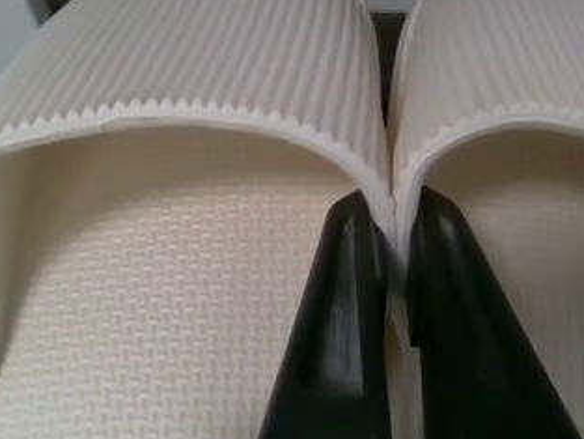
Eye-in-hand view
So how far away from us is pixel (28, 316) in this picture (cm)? 22.9
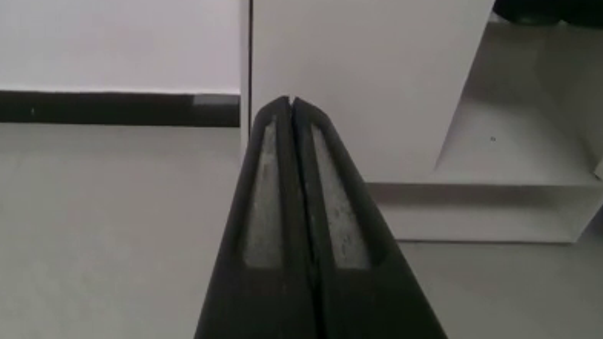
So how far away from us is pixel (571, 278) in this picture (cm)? 82.2
